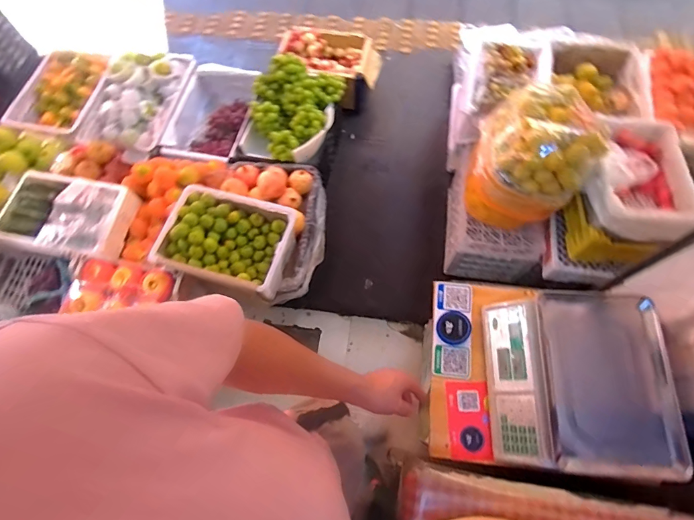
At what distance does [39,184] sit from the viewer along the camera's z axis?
1.402m

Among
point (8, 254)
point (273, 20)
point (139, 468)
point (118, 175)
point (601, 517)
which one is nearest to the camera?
point (139, 468)

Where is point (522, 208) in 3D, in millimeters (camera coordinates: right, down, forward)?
(550, -163, 1199)

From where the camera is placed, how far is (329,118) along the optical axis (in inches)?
59.21

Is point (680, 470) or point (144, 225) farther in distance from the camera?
point (144, 225)

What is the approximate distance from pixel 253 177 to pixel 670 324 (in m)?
1.307

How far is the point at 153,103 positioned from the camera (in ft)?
5.453

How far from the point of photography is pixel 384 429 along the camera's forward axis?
1500mm

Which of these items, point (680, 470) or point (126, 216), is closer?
point (680, 470)

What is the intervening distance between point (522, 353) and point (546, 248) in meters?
0.601

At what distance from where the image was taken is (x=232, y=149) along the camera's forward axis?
155.6cm

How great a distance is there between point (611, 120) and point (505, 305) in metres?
0.853

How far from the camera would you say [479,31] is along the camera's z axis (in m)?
1.883

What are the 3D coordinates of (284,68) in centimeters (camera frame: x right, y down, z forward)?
(-25.3, -78.0, 155.8)

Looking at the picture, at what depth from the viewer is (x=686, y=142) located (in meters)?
1.292

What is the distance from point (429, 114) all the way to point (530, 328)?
144.1 centimetres

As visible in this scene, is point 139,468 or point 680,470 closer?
point 139,468

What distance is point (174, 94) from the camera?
5.433 feet

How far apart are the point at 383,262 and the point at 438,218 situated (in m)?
0.300

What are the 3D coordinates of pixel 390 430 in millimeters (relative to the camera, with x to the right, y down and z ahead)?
(170, 663, 1490)

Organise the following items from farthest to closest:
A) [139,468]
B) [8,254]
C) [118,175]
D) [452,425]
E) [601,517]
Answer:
[118,175] > [8,254] > [452,425] > [601,517] > [139,468]

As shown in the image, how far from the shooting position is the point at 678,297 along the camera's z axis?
76.4cm

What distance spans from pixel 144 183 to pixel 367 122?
110.7 cm
